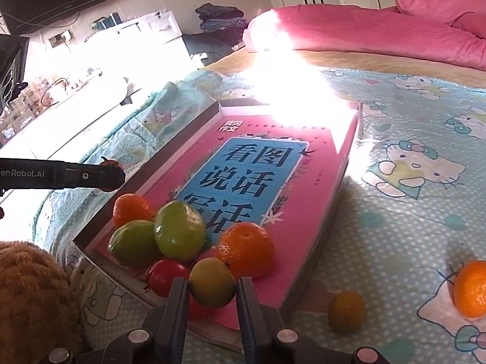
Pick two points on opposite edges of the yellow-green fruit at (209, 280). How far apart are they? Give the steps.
Real span ≈ 2.4 cm
Edges: (197, 262), (225, 305)
Span in pixels = sqrt((225 - 197)^2 + (305 - 262)^2) = 51 px
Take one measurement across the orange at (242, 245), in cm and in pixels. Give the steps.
Real span ≈ 4.1 cm
Edges: (227, 228), (267, 272)
Span in pixels = sqrt((267 - 227)^2 + (272 - 228)^2) = 59 px
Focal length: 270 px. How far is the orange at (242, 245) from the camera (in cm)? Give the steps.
Depth = focal length * real span / span in pixels = 270 * 4.1 / 59 = 18.8 cm
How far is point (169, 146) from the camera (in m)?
0.339
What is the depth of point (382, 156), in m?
0.237
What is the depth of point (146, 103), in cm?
62.2
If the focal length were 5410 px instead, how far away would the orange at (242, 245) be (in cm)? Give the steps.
Depth = focal length * real span / span in pixels = 5410 * 4.1 / 59 = 375.9 cm
